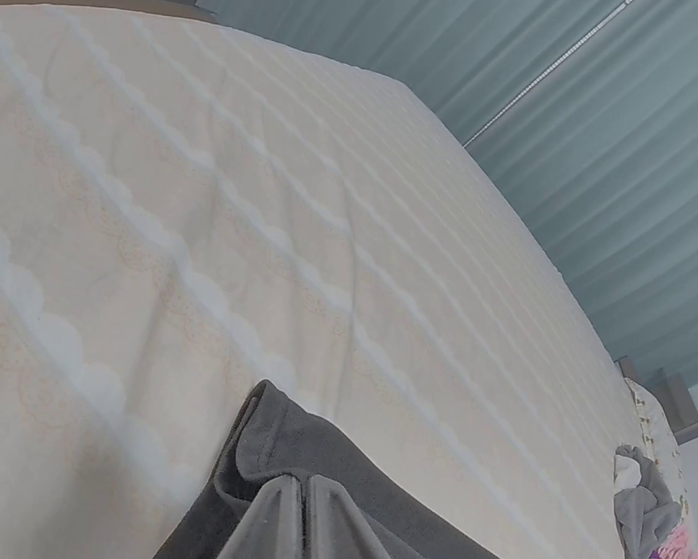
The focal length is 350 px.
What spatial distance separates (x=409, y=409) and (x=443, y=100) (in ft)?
5.02

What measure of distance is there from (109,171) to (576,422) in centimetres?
68.2

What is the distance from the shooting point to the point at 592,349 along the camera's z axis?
0.94 m

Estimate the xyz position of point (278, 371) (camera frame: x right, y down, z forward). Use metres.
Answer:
(-0.038, 0.050, 0.181)

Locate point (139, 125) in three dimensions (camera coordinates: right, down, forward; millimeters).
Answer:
(-147, -114, 212)

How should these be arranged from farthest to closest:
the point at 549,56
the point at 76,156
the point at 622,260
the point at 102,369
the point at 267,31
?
the point at 267,31 → the point at 622,260 → the point at 549,56 → the point at 76,156 → the point at 102,369

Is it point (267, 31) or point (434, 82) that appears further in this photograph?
point (267, 31)

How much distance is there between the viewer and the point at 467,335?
365 mm

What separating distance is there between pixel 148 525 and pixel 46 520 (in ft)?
0.13

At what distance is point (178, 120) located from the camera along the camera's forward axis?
244 mm

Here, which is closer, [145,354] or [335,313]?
[145,354]

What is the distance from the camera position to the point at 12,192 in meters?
0.12

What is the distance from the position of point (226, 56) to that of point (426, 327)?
15.31 inches

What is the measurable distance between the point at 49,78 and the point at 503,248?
75.5cm

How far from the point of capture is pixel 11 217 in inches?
4.66

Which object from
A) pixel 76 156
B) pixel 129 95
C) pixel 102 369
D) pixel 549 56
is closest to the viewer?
pixel 102 369

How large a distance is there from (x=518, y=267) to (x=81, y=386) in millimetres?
774

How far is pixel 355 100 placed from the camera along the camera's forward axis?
0.61 metres

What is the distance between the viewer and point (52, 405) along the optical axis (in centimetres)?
9.7

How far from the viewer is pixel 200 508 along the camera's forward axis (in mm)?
114

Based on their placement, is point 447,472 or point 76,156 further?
point 447,472

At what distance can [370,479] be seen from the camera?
173 mm

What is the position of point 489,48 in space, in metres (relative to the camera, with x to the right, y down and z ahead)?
(0.601, -0.961, 1.280)
